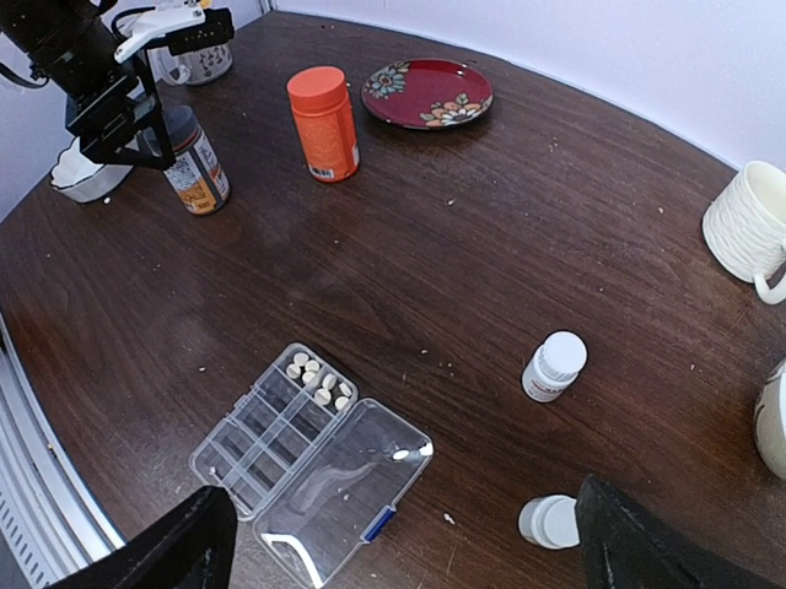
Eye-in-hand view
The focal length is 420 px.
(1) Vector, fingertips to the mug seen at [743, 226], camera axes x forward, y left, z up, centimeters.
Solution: 19.9, -31.8, 11.5
